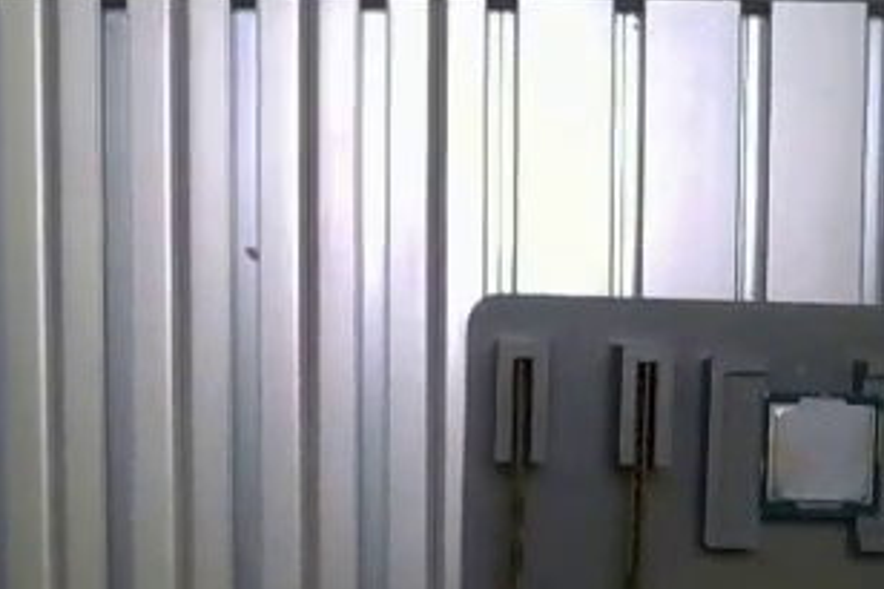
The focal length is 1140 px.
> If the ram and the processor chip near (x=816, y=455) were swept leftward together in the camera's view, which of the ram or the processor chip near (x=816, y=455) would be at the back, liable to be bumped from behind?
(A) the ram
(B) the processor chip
B
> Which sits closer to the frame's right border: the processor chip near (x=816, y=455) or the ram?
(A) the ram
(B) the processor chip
B
